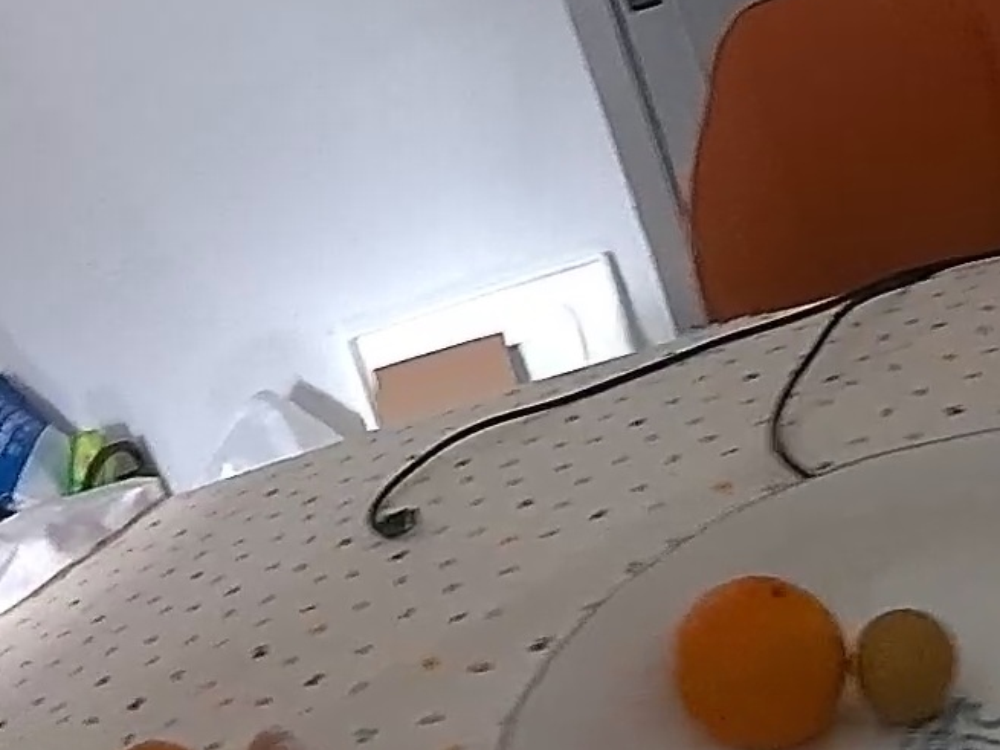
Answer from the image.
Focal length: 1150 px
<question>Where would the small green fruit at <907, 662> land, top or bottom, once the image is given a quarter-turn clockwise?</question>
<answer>bottom</answer>
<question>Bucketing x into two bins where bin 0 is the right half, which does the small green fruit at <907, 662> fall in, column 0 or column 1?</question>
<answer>column 0</answer>
